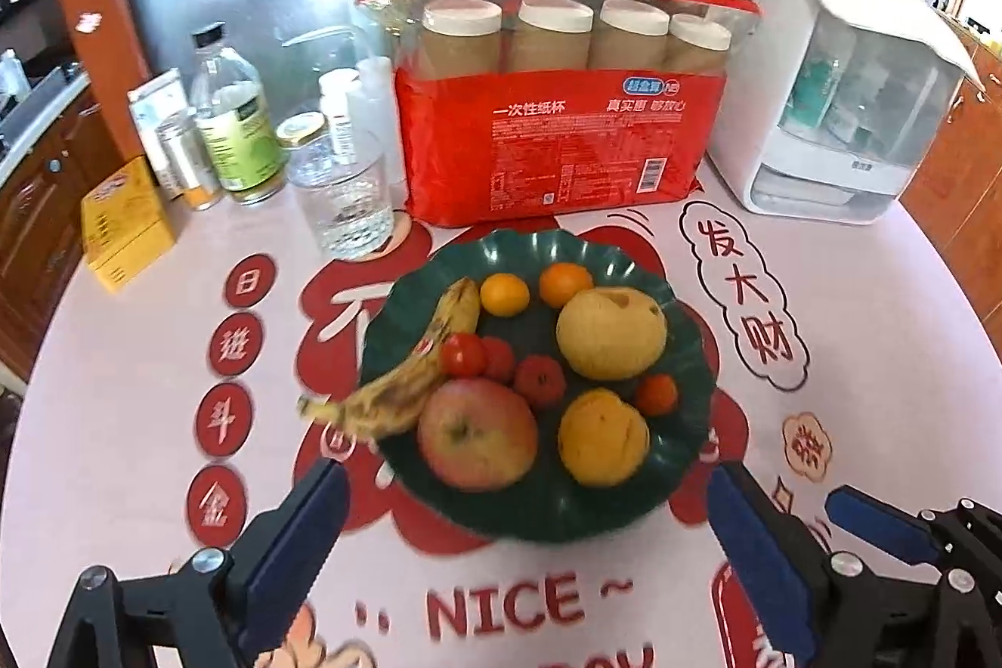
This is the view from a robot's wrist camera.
Question: Would you mind estimating how wide the apple seen at column 477, row 431 is?
A. 0.066 meters
B. 0.032 meters
Answer: A

Question: Guess how far the yellow box is from the lens.
A. 0.339 meters
B. 0.692 meters
Answer: A

Question: If you measured from the camera, would the white dispenser or the dark green plate be closer?
A. the dark green plate
B. the white dispenser
Answer: A

